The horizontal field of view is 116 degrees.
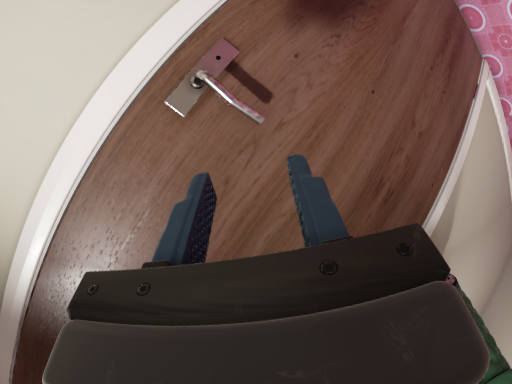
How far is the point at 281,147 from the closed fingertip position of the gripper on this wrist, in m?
0.314

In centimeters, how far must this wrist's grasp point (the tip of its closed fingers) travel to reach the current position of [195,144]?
27.6

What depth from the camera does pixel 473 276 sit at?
3.287 ft

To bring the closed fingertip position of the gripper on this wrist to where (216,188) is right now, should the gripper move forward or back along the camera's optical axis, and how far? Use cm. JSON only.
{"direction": "forward", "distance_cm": 27.6}

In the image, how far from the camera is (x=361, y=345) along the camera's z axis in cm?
3.9

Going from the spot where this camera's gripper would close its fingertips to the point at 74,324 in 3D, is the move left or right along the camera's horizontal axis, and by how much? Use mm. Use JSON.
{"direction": "left", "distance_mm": 49}

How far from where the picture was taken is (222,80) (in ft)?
1.294

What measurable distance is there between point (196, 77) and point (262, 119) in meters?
0.117

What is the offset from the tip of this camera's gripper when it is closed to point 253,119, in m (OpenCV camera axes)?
(0.000, -0.100, 0.215)

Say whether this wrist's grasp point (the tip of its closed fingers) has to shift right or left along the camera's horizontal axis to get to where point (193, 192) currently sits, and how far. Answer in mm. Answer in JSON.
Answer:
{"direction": "left", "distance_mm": 30}

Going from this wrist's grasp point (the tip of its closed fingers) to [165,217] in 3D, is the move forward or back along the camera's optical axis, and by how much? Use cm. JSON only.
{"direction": "forward", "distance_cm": 25.5}

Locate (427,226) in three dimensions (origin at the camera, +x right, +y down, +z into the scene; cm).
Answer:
(53.3, 10.7, 65.8)

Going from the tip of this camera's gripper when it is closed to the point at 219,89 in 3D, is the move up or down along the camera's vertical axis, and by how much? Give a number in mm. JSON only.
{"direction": "up", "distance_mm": 136}

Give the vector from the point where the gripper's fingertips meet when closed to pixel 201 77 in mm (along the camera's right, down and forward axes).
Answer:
(-73, -153, 174)

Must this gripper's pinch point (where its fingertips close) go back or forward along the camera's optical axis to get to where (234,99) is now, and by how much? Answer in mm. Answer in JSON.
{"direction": "forward", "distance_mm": 193}

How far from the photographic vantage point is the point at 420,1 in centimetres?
51.7

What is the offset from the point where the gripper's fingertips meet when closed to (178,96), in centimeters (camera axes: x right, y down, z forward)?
(-12.0, -14.4, 21.9)

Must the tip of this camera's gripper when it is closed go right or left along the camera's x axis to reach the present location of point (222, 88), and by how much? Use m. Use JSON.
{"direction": "left", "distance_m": 0.044}
